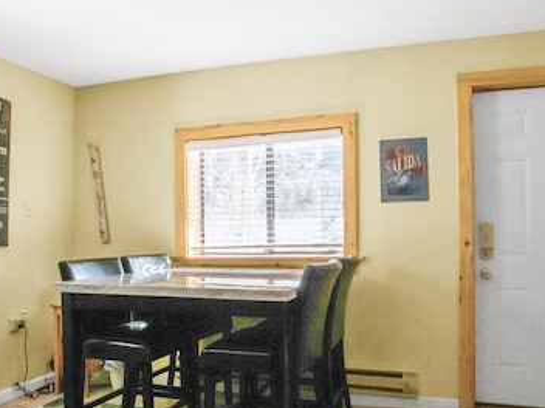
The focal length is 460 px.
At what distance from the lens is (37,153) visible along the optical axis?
147 inches

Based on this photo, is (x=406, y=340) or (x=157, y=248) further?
(x=157, y=248)

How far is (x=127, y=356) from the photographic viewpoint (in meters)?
2.22

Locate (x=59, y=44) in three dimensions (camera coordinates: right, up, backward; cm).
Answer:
(-139, 104, -325)

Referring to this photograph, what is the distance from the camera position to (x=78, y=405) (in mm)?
2335

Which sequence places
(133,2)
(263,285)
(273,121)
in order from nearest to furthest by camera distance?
(263,285) < (133,2) < (273,121)

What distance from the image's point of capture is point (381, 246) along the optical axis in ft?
10.1

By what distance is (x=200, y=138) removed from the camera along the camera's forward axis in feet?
12.0

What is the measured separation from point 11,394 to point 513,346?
11.5 ft

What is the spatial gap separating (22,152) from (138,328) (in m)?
1.90

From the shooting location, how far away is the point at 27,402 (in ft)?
10.7

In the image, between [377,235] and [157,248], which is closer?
[377,235]

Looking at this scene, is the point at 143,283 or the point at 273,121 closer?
the point at 143,283

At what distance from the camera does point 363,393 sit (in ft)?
9.90

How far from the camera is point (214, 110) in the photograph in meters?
3.63

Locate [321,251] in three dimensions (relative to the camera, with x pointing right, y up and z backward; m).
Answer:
(0.35, -0.34, -3.26)

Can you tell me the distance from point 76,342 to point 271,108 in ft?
6.65

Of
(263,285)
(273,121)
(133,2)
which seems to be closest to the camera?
(263,285)

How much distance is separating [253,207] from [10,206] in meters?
1.75

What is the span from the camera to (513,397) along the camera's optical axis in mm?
2844

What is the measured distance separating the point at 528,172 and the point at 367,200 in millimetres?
1042

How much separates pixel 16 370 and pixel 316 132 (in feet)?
9.19

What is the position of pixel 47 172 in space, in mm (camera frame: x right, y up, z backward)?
(-1771, 237, -3821)
